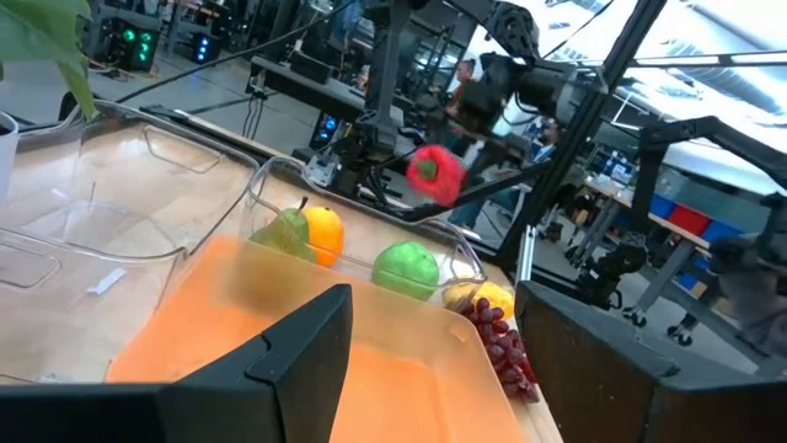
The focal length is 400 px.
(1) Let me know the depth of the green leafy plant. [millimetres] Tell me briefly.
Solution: Looks like 234 mm.
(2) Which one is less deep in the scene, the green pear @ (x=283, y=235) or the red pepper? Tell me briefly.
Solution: Looks like the green pear.
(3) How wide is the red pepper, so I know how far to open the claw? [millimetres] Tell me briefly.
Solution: Maybe 70 mm.
